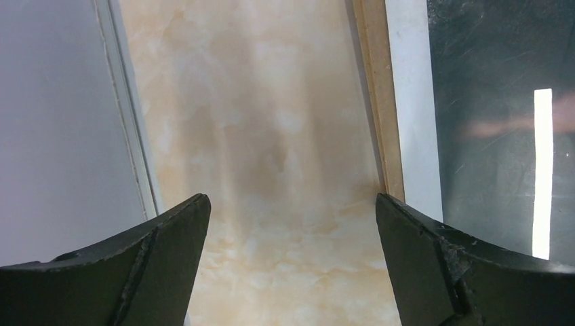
thin brown strip pixel = (x=375, y=95)
more distant: pixel (x=554, y=204) or pixel (x=83, y=136) = pixel (x=83, y=136)
estimated 3D distance, pixel (x=517, y=152) to pixel (x=143, y=272) = 6.0 inches
